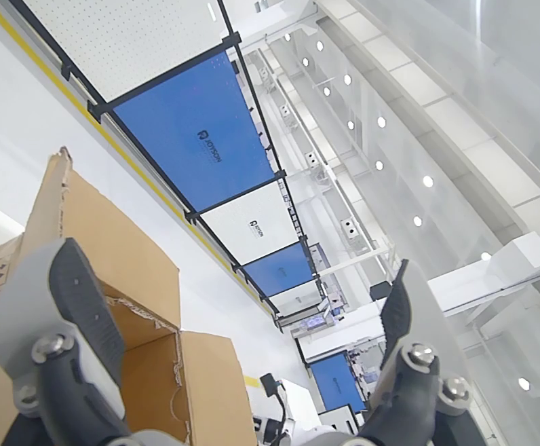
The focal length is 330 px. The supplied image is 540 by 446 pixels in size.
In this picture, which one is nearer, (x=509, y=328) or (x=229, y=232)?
(x=229, y=232)

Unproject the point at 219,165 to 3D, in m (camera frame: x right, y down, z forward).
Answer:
(-0.473, -0.544, 3.078)

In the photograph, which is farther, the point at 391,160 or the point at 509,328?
the point at 391,160

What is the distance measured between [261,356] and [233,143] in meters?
2.74

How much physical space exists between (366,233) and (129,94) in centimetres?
651.1

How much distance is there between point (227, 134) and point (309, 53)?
6871mm

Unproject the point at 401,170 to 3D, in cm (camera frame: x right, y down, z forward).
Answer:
(276.3, -108.9, 712.2)

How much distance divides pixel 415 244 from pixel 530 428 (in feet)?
13.38

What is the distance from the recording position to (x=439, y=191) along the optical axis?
21.500ft

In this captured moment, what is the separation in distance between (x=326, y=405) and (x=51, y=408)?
6.96m

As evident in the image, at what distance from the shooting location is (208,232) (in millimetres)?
3765

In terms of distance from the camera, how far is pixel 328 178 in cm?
791.9

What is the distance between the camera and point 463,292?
5300mm

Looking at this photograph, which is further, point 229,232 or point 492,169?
point 492,169

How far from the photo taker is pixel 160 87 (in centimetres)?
234.3

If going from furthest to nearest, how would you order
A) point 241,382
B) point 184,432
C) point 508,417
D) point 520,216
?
1. point 508,417
2. point 520,216
3. point 241,382
4. point 184,432

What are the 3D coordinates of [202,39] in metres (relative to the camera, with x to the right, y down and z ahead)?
(-0.449, -1.221, 2.182)

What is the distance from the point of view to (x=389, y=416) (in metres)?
0.07

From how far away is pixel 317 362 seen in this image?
255.81 inches

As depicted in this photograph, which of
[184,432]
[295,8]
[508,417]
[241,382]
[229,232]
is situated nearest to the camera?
[184,432]

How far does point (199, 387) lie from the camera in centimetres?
48.0

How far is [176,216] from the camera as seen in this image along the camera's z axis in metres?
3.14

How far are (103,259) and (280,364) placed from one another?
16.459 feet
